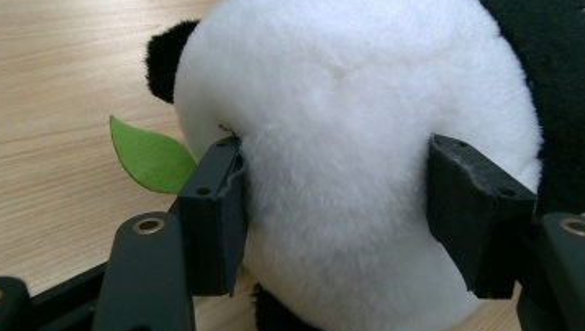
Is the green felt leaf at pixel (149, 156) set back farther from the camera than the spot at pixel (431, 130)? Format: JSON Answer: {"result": true}
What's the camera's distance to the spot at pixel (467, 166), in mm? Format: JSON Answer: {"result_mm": 76}
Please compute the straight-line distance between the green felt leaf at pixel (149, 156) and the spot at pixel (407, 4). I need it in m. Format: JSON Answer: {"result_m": 0.132}
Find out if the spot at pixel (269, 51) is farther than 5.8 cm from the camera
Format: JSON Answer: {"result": true}
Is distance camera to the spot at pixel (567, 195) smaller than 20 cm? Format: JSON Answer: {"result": true}
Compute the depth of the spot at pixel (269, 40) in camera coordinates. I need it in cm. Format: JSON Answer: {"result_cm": 10.7}
